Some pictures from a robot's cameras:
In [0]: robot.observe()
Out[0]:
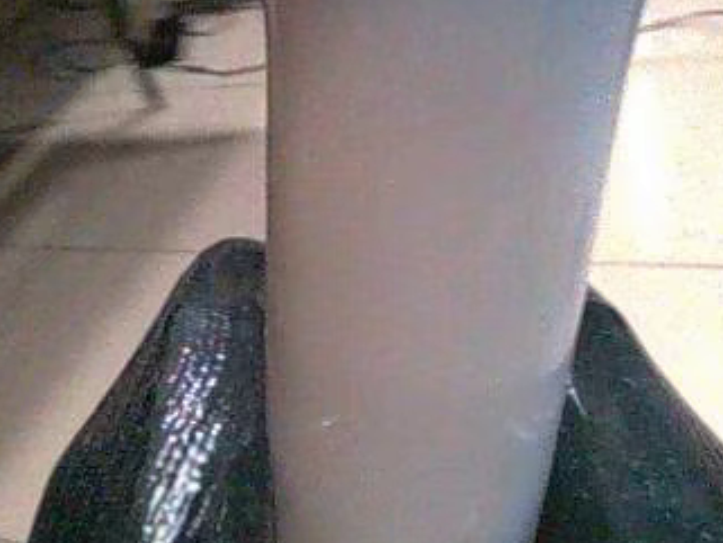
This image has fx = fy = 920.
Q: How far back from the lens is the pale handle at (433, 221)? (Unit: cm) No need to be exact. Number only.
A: 6
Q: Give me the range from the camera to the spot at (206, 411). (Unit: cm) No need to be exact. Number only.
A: 6
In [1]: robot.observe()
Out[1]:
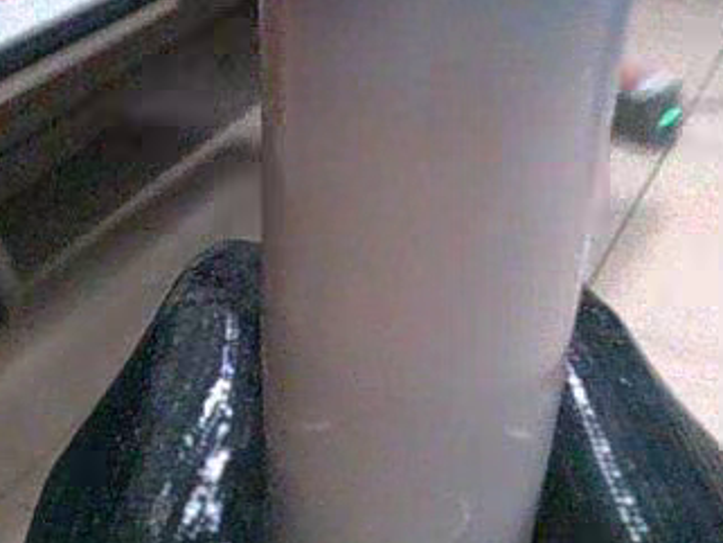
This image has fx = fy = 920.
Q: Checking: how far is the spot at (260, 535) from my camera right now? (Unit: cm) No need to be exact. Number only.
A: 6
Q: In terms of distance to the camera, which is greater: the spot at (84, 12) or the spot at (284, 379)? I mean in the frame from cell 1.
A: spot at (84, 12)
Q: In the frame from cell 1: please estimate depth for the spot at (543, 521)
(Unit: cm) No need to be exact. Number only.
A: 7
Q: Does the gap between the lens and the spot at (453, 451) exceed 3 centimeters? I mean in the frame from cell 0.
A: yes
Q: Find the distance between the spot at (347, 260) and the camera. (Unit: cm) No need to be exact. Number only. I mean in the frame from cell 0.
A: 6
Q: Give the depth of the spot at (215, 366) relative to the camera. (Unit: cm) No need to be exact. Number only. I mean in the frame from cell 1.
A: 7
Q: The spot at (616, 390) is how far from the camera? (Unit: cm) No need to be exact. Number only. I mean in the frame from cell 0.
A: 7
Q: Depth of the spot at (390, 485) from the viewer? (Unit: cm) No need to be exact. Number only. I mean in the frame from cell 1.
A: 6
